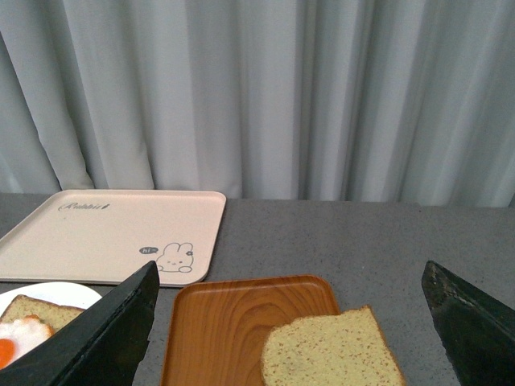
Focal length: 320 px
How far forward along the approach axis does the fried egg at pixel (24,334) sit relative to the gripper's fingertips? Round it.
Approximately 16 cm.
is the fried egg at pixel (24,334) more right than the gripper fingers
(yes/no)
no
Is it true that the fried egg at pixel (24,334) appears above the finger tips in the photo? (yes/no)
No.
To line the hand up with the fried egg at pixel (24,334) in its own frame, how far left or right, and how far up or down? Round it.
Left: 28 cm; down: 25 cm.
